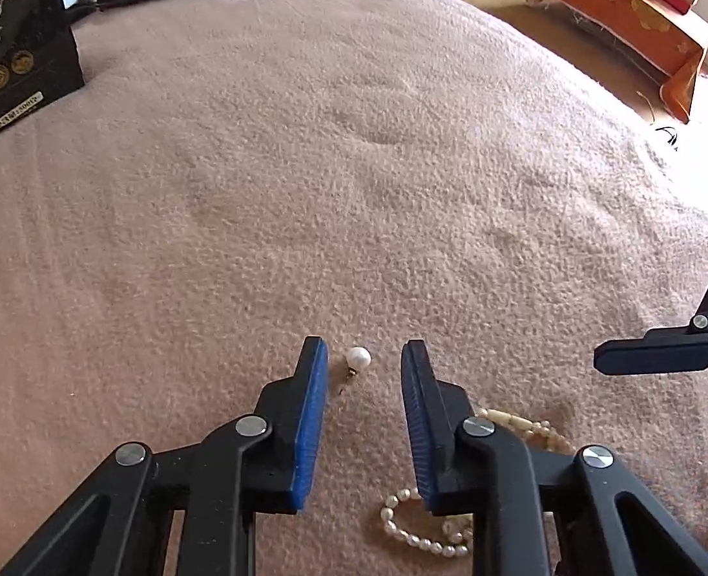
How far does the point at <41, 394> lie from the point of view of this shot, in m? roughly 0.117 meters
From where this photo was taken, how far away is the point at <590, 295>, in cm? roughly 16.9 centimeters
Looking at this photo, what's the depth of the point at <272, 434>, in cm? roughly 7.9 centimeters
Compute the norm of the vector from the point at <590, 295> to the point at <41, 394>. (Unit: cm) roughly 24.4 centimeters
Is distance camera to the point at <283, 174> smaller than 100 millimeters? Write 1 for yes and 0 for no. 0
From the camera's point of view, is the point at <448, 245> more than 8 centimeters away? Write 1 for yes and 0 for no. 1
